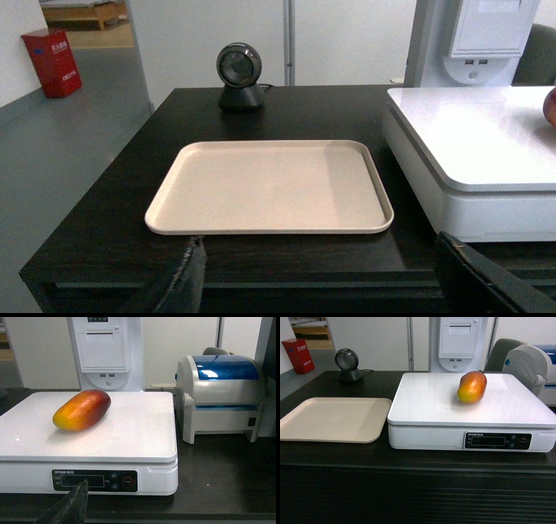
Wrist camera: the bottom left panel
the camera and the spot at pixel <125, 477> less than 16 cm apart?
no

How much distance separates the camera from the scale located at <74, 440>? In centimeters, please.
about 39.2 cm

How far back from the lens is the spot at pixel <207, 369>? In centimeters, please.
about 48.2 cm

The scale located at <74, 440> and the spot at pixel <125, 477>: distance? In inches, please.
about 4.3 in

